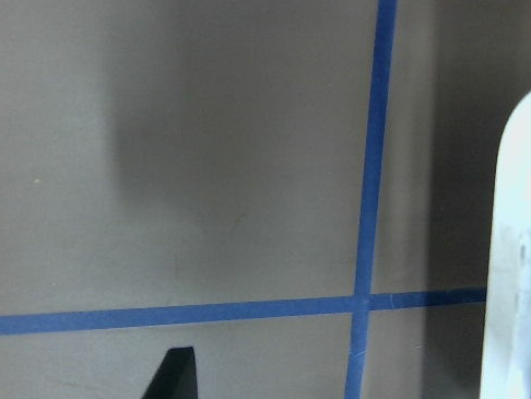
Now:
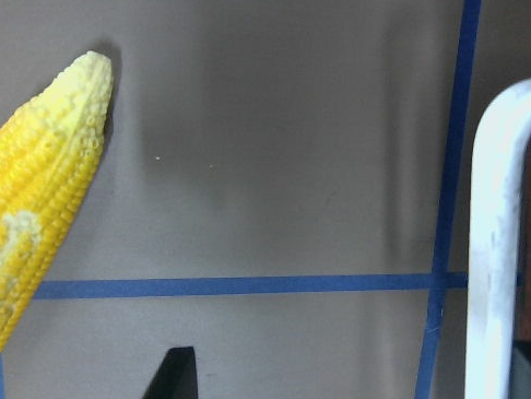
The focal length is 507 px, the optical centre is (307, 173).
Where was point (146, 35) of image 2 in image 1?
[17, 44]
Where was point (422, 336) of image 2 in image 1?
[347, 361]
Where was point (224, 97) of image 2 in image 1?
[112, 112]
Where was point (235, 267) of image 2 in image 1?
[134, 297]
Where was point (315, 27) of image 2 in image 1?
[213, 34]
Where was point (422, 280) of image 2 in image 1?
[344, 303]
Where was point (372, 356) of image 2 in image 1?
[293, 386]
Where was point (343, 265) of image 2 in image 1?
[257, 290]
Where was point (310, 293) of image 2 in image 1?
[222, 322]
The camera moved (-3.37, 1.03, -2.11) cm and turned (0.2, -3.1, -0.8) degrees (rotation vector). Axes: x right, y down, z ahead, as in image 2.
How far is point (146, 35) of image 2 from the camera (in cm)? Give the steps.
In image 1: (17, 44)
Lens distortion: small
Without the rotation = (17, 44) rotated by (-0.2, 3.1, 0.8) degrees = (54, 46)
Disparity in x = 54 − 146 = -92 px
Pixels from centre = 54 − 307 = -253 px
Depth = (focal length × move right − pixels from centre × move ahead) / disparity = (507 × (-3.37) − (-253) × (-2.11)) / (-92) = (-1708.59 − 533.83) / (-92) = -2242.42 / (-92) = 24.4 cm
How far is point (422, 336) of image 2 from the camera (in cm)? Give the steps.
In image 1: (347, 361)
Lens distortion: small
Without the rotation = (347, 361) rotated by (-0.2, 3.1, 0.8) degrees = (372, 365)
Disparity in x = 372 − 422 = -50 px
Pixels from centre = 372 − 307 = 65 px
Depth = (focal length × move right − pixels from centre × move ahead) / disparity = (507 × (-3.37) − 65 × (-2.11)) / (-50) = (-1708.59 − (-137.15)) / (-50) = -1571.44 / (-50) = 31.4 cm
